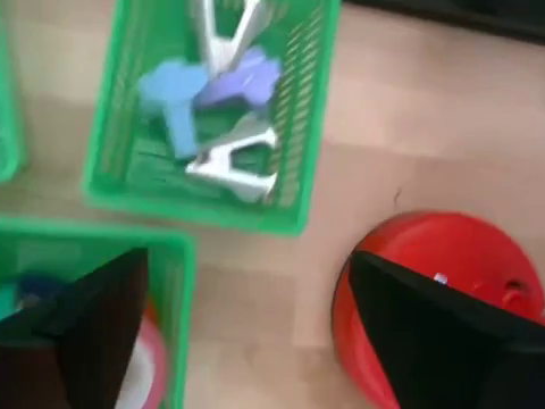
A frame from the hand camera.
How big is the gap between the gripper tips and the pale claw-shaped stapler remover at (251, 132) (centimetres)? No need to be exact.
around 14 centimetres
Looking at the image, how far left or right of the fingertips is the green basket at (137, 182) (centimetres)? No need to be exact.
left 6 centimetres
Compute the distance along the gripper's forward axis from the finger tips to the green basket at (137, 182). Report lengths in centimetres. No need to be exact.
around 13 centimetres
